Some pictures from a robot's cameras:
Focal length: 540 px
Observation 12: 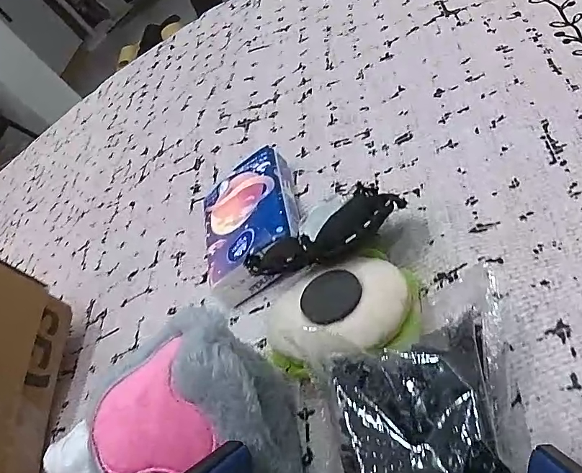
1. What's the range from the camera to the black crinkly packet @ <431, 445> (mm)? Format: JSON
{"result_mm": 138}
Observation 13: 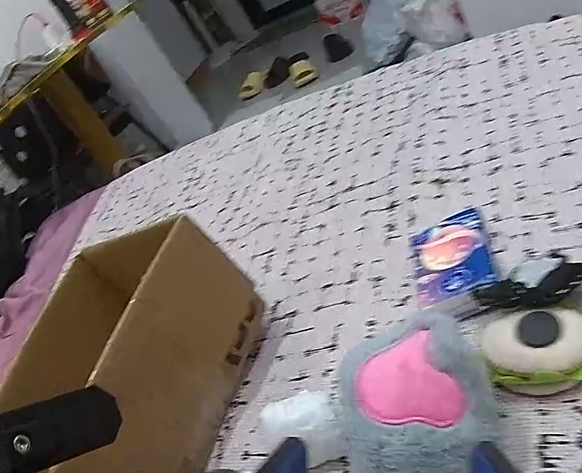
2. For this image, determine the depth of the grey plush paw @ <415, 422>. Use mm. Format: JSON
{"result_mm": 203}
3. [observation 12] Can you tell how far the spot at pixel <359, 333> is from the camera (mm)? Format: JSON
{"result_mm": 193}
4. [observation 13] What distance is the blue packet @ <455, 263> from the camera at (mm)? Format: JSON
{"result_mm": 325}
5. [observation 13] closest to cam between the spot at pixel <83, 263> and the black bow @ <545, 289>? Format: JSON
{"result": "black bow @ <545, 289>"}
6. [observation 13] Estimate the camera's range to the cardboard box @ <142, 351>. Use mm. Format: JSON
{"result_mm": 299}
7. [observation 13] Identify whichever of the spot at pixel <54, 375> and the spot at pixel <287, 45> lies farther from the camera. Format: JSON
{"result": "spot at pixel <287, 45>"}
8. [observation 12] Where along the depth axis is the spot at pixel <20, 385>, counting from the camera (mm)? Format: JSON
{"result_mm": 278}
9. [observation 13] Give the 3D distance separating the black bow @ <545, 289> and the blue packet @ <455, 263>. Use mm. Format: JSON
{"result_mm": 73}
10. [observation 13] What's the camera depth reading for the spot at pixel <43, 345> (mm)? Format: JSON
{"result_mm": 401}
